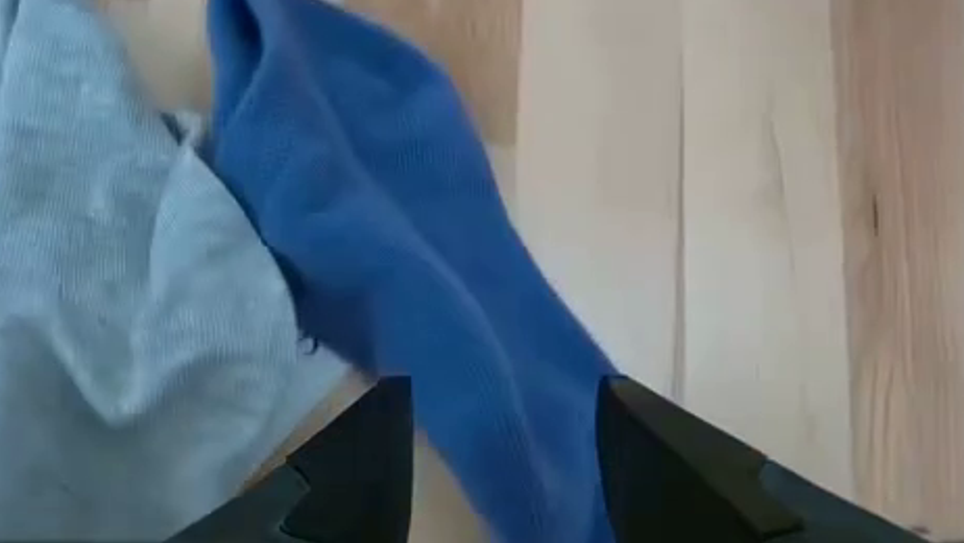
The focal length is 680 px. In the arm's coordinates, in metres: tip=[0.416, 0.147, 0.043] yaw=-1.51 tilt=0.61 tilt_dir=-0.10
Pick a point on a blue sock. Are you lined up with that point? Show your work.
Blue sock: at (384, 270)
Spot straight below the gripper: (479, 416)
Offset right in the image: about -0.019 m
Offset up in the image: about 0.027 m
Image right, in the arm's axes = (cos(yaw), sin(yaw)) = (cos(-1.51), sin(-1.51)) = (0.061, -0.998)
Image up, in the arm's axes = (-sin(yaw), cos(yaw)) = (0.998, 0.061)
Move = offset right * image right + offset up * image up = -0.019 * (0.061, -0.998) + 0.027 * (0.998, 0.061) = (0.026, 0.021) m
Target = tip + move = (0.416, 0.147) + (0.026, 0.021) = (0.442, 0.168) m
Distance to move = sqrt(0.026^2 + 0.021^2) = 0.033 m
Lined up (within 0.02 m)? 0.033 >= 0.02, so no
